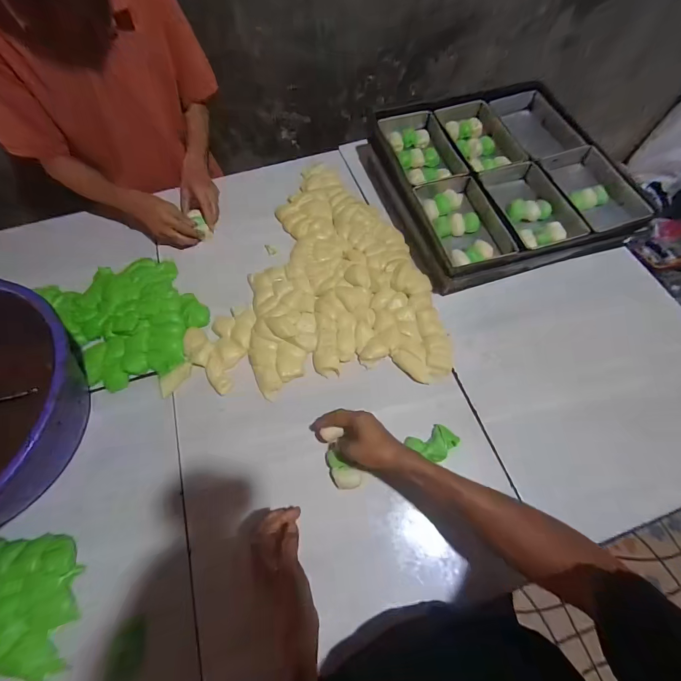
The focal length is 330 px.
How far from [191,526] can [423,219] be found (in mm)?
672

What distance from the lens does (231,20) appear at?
884mm

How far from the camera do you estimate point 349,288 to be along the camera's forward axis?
2.205 feet

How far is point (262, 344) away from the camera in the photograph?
2.044 ft

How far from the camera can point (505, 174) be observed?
778 millimetres

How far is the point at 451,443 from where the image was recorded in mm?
545

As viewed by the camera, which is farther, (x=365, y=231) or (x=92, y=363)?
(x=365, y=231)

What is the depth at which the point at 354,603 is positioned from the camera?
485 mm

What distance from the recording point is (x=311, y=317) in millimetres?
646

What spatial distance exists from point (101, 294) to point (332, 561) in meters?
0.67

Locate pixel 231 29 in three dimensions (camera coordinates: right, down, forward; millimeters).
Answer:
(-295, -842, 900)

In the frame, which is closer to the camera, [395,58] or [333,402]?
[333,402]

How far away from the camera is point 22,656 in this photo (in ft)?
1.41

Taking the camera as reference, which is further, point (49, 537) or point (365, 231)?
point (365, 231)

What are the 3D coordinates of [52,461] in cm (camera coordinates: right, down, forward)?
(-46.6, 19.5, 53.7)

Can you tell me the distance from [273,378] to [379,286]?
10.92 inches

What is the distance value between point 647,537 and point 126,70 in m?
2.13

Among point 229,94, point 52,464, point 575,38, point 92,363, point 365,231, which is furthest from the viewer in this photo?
point 575,38

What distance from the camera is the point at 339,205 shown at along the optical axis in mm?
773

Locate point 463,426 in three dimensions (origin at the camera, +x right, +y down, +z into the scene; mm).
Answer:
(206, 144, 557)

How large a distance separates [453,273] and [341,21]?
0.89m

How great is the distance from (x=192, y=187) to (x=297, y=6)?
0.64 m

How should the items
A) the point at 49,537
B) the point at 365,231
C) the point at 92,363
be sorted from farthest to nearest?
the point at 365,231 → the point at 92,363 → the point at 49,537
